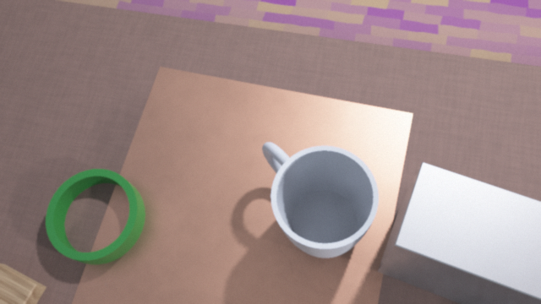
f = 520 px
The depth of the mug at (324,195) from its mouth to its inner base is 9 cm.
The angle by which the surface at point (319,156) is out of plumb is 2 degrees.
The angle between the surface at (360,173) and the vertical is 3 degrees.
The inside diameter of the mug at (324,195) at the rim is 8 cm.
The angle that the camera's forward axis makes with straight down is 22 degrees.
